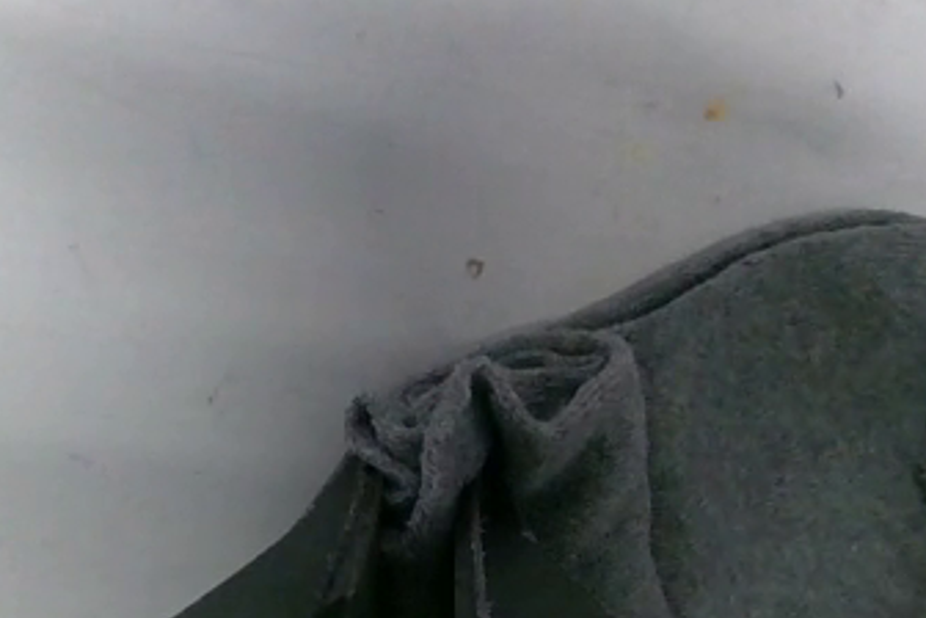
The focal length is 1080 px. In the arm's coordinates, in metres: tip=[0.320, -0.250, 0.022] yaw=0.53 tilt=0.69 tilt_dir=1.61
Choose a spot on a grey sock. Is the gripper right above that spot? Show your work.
Grey sock: at (803, 453)
Spot straight below the gripper: (429, 477)
Error right in the picture ≈ 0.066 m
Error up in the picture ≈ -0.006 m, ignoring height (the point only appears above the landing spot because of the viewpoint)
Picture right, in the arm's axes = (cos(yaw), sin(yaw)) = (cos(0.53), sin(0.53)) = (0.863, 0.506)
Picture up, in the arm's axes = (-sin(yaw), cos(yaw)) = (-0.506, 0.863)
Move = error right * picture right + error up * picture up = 0.066 * (0.863, 0.506) + (-0.006) * (-0.506, 0.863) = (0.060, 0.028) m
Goal = tip + move = (0.320, -0.250) + (0.060, 0.028) = (0.380, -0.222) m
Distance to move = sqrt(0.060^2 + 0.028^2) = 0.066 m
Lined up (within 0.02 m)? 0.066 >= 0.02, so no
